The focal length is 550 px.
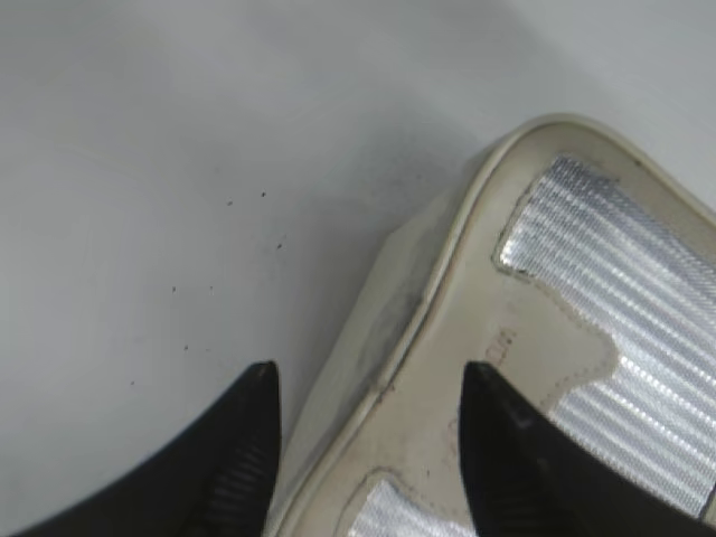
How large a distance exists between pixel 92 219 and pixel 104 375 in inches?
3.38

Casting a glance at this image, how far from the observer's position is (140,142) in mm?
321

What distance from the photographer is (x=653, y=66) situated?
1.184 ft

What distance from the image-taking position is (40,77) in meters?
0.32

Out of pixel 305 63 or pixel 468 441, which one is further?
pixel 305 63

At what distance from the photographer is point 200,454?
0.08m

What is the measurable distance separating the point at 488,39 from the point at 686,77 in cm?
13.3

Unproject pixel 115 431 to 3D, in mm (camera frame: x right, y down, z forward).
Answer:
(-127, 95, 291)

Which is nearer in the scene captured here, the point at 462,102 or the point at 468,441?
the point at 468,441

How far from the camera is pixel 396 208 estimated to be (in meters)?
0.33

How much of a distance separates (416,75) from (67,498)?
0.30 m

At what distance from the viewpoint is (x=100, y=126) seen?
32.0 centimetres

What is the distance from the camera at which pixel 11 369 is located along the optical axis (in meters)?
0.29

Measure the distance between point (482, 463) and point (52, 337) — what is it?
0.27 m

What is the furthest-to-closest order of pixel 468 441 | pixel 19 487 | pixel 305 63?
pixel 305 63
pixel 19 487
pixel 468 441

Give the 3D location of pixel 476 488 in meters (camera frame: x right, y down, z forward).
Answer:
(0.023, 0.046, 0.107)

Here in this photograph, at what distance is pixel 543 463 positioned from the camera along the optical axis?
79mm
